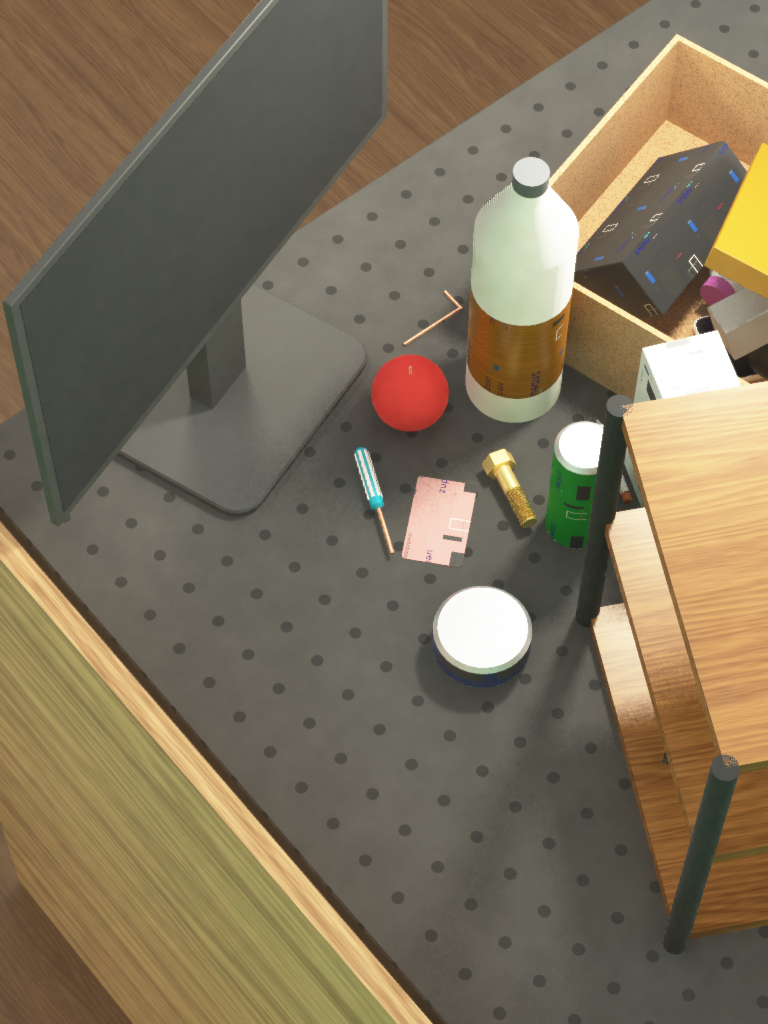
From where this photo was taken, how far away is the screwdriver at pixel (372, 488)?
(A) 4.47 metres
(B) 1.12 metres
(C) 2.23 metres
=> C
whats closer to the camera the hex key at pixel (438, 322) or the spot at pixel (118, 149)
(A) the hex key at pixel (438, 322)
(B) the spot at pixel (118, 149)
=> A
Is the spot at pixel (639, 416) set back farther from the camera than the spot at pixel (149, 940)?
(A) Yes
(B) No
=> B
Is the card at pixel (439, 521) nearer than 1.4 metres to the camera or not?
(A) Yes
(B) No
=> B
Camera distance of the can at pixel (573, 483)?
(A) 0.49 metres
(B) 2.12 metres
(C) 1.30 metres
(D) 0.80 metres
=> B
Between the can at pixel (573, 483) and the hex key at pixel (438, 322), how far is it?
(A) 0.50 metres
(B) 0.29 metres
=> B
